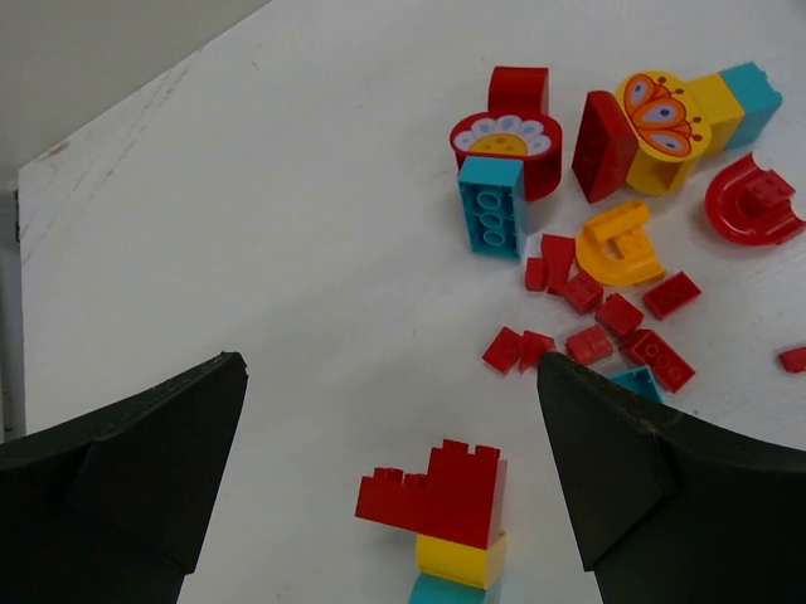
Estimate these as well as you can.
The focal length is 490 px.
Is the red stepped brick located at (678, 290) positioned less than 8 centimeters from the arm's fingertips? Answer in JSON. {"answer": false}
How much farther forward along the gripper's pointing direction is the teal brick located at (760, 100) than the fingertips, in centimeters? Answer in JSON. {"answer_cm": 16.4}
Tell me the sideways distance I'd have to cover to line up with the teal brick located at (760, 100). (in centimeters) Answer in JSON. Positive means right. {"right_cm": 19.2}
